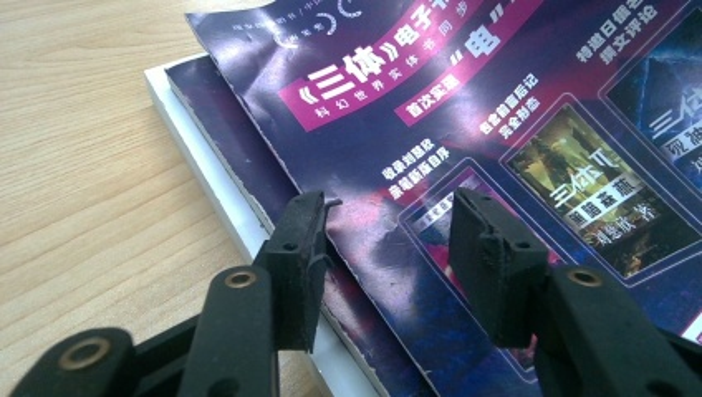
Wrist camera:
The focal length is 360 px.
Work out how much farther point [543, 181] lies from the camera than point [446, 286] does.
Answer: Looks like 2.5 centimeters.
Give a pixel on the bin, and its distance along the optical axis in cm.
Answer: I can't tell, because I don't see any bin.
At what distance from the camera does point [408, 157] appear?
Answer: That's 11.8 centimeters.
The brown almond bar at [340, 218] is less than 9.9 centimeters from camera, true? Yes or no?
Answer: I can't answer that: there isn't a brown almond bar in the photo.
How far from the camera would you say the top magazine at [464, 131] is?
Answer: About 13.0 centimeters from the camera.
